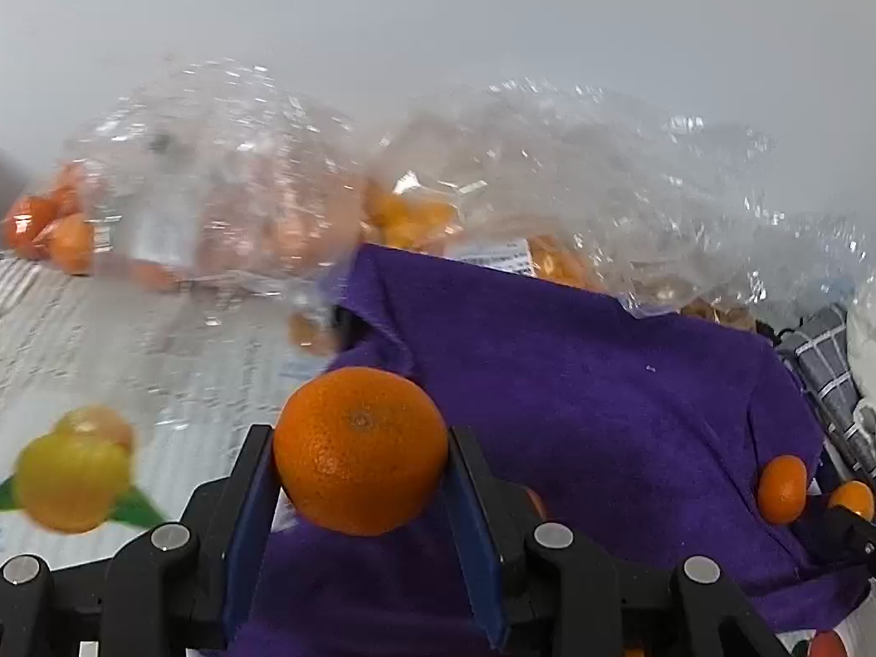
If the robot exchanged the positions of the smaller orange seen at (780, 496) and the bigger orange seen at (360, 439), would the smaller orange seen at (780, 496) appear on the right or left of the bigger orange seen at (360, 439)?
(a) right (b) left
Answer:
(b) left
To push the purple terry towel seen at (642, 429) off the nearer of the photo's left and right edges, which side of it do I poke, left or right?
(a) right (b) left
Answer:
(b) left
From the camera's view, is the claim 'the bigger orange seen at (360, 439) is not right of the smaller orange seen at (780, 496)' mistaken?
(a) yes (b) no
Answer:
(b) no
